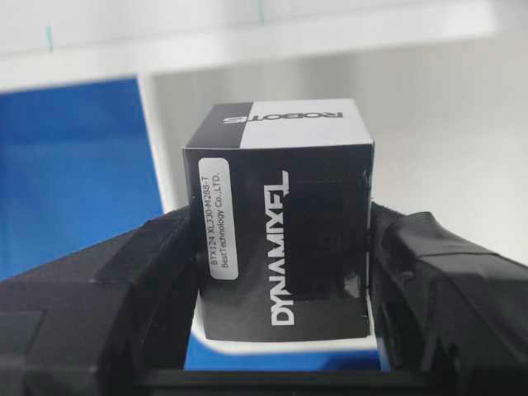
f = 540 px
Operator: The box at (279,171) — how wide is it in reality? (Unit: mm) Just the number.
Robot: 43
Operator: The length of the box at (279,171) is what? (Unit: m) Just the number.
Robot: 0.067
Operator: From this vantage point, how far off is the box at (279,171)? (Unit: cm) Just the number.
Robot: 12.2
